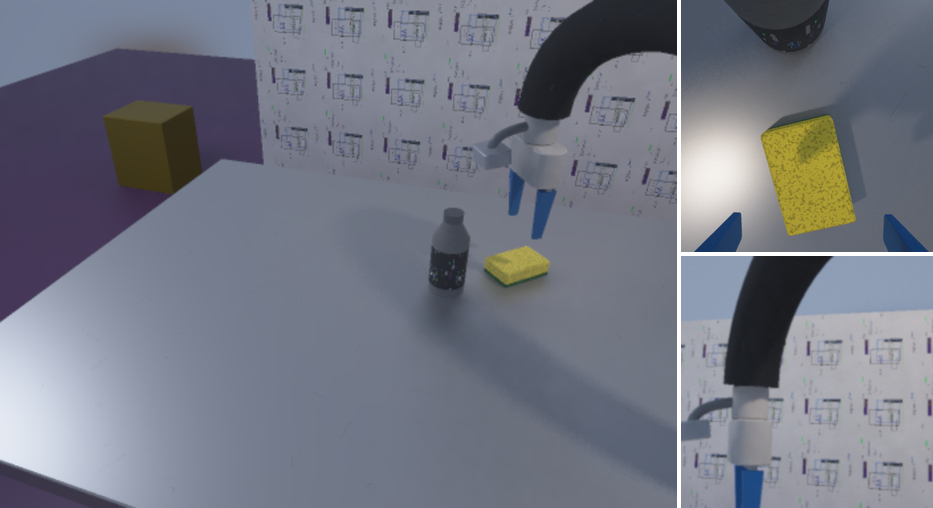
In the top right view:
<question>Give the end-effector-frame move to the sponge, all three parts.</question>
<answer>0.1 inches left, 0.3 inches up, 2.3 inches forward</answer>
